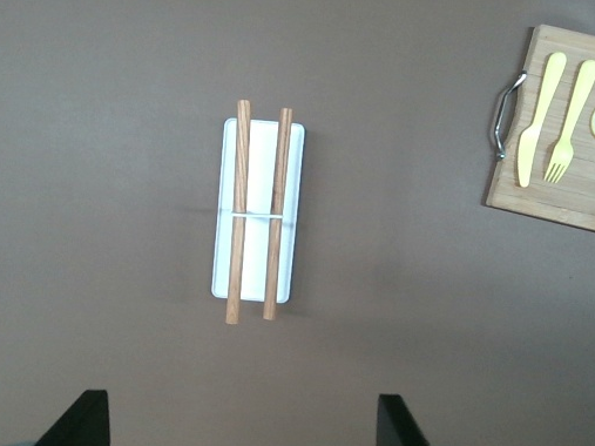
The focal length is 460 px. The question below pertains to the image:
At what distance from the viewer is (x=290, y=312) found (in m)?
0.626

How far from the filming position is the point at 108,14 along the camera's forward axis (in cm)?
59.3

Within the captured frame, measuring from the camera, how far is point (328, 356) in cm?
63.1

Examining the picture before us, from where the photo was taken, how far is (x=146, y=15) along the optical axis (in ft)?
1.955

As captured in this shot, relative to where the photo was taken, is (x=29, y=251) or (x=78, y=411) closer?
(x=78, y=411)

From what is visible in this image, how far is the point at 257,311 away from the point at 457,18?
47.1 cm

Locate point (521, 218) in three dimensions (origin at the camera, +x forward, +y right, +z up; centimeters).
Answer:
(63.6, 30.5, 0.5)

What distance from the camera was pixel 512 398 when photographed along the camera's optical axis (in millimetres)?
649

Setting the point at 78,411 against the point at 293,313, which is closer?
the point at 78,411

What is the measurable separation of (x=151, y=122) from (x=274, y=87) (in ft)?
0.553

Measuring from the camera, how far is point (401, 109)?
620 mm

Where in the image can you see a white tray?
(258, 210)

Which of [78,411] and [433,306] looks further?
[433,306]

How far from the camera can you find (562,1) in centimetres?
62.6

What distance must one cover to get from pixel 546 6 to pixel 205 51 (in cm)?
44.9

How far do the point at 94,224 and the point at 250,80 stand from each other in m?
0.286

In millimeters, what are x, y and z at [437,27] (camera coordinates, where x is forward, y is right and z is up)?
(618, 182, 255)

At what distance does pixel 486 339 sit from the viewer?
0.642 metres
